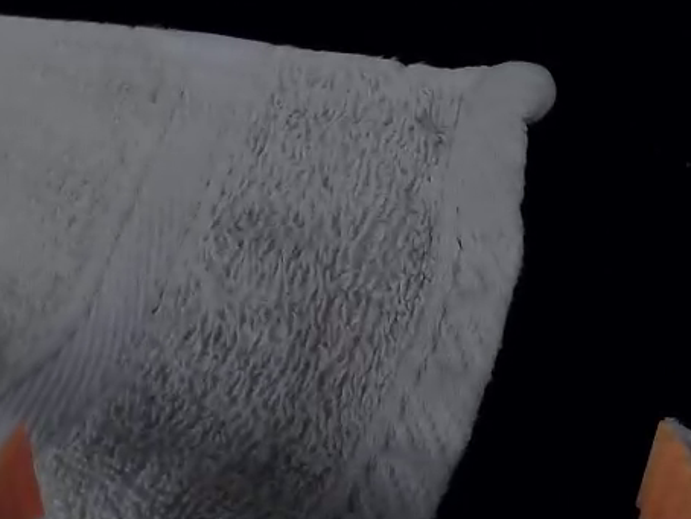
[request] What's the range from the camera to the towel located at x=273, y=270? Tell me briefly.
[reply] 6 inches, roughly.
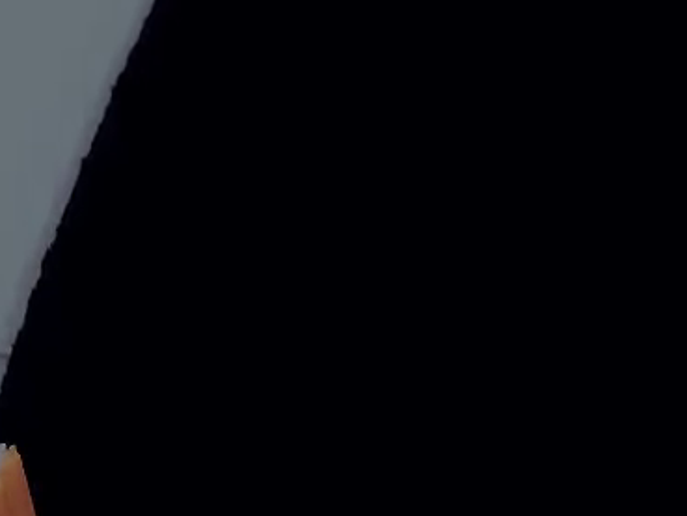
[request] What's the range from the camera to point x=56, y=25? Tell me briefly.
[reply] 15 inches, roughly.
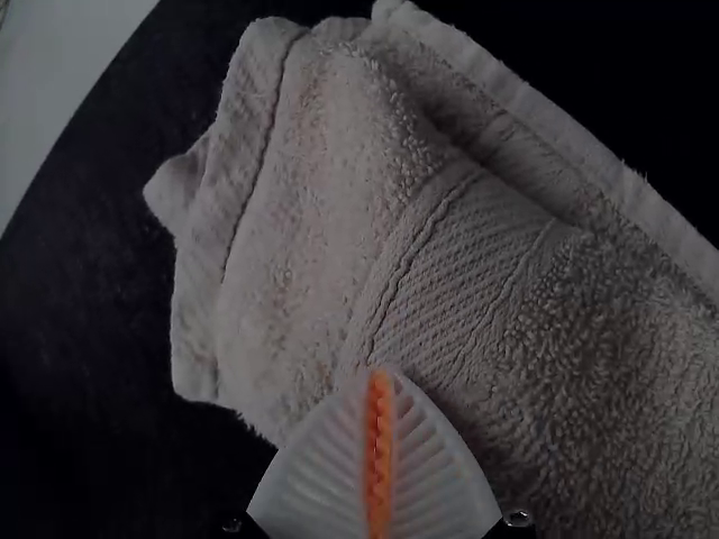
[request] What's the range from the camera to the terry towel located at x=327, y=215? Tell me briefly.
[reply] 6 inches, roughly.
